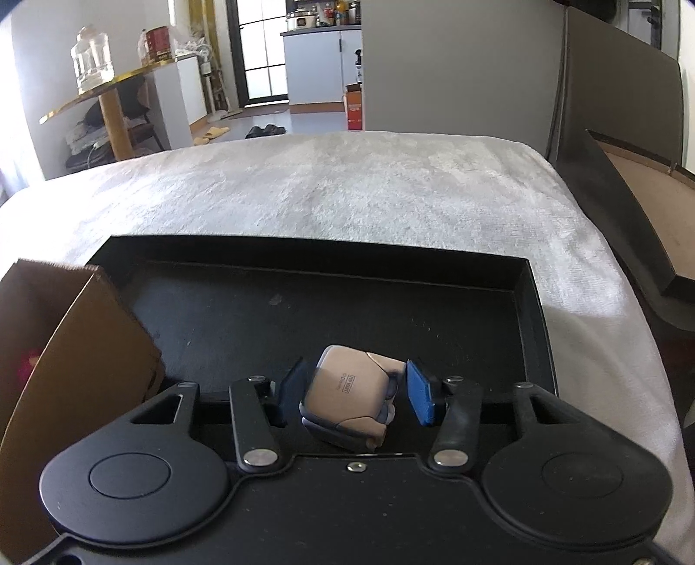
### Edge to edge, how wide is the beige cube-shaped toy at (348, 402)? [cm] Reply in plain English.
The estimated width of the beige cube-shaped toy at (348, 402) is 3 cm.

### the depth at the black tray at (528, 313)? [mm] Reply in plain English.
Relative to the camera, the black tray at (528, 313) sits at a depth of 187 mm.

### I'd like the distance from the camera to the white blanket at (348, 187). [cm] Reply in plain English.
Measured from the camera, the white blanket at (348, 187) is 38 cm away.

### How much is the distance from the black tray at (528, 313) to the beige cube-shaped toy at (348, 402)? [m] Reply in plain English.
The estimated distance from the beige cube-shaped toy at (348, 402) to the black tray at (528, 313) is 0.14 m.

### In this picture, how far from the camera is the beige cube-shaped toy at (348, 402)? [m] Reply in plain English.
The depth of the beige cube-shaped toy at (348, 402) is 0.11 m.

